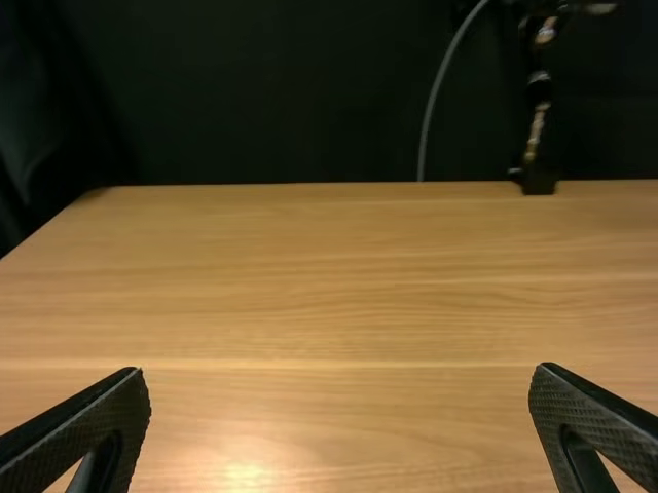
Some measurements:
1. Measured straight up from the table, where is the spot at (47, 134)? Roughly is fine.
95 millimetres
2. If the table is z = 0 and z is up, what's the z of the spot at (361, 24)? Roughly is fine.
208 millimetres
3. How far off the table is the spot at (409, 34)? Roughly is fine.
192 millimetres
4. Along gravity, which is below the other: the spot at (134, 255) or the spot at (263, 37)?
the spot at (134, 255)
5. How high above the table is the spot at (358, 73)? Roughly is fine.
140 millimetres
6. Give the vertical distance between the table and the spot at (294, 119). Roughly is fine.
71 millimetres
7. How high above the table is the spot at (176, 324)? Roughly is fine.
0 millimetres
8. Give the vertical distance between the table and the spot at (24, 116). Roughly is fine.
122 millimetres
